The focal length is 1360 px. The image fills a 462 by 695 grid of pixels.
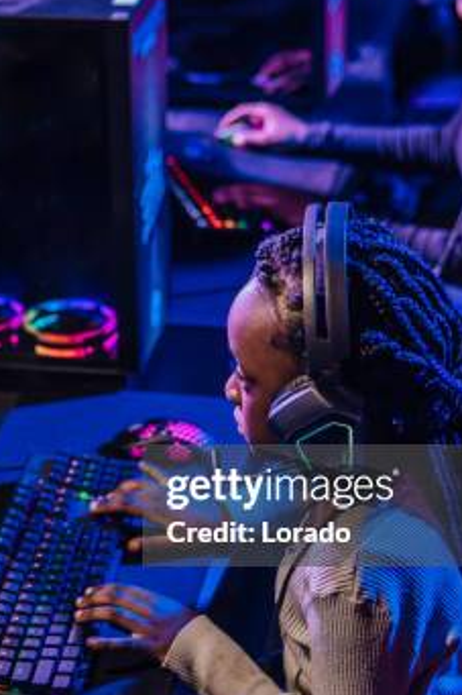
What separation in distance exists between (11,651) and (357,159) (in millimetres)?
1205

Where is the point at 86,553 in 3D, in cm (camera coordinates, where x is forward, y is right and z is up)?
(136, -14, -20)

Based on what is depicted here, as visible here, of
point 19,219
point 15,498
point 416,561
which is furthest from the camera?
point 19,219

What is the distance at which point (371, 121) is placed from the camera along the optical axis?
7.97 feet

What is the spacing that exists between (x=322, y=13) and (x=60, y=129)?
888mm

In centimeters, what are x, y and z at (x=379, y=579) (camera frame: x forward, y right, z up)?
(107, 12, -18)

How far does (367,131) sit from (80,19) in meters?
0.78

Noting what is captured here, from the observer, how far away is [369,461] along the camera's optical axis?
1.14 m

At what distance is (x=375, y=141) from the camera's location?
2.18 m

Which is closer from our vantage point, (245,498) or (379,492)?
(379,492)

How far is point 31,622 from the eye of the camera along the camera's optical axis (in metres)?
1.25

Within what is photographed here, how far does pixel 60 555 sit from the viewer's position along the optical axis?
1352 mm

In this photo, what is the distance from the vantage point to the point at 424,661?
1.10m

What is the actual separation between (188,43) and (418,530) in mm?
1514

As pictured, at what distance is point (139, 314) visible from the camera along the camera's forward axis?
1.66m

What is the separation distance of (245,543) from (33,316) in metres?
0.43

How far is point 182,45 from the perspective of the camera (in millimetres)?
2447

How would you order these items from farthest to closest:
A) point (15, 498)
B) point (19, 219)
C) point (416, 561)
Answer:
point (19, 219) > point (15, 498) > point (416, 561)

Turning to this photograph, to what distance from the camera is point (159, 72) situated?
5.52ft

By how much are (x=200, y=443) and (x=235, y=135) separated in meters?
0.73

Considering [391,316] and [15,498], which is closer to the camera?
[391,316]

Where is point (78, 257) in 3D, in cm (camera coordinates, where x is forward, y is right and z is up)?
(167, -19, 11)

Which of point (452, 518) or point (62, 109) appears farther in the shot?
point (62, 109)
